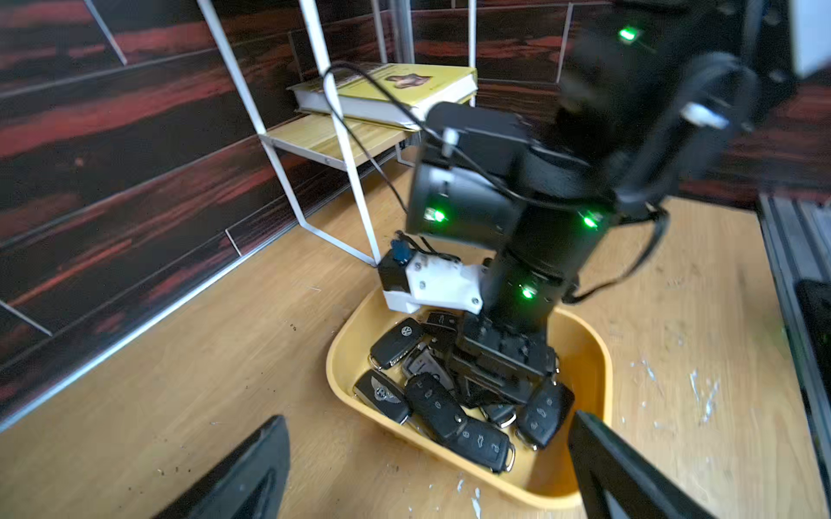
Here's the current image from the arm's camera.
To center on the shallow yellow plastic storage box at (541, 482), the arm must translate right.
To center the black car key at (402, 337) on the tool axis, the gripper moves 2.7 centimeters left and 14.0 centimeters down.
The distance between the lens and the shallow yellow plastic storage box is 24.8 centimeters.
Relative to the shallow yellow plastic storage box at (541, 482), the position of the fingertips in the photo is higher.
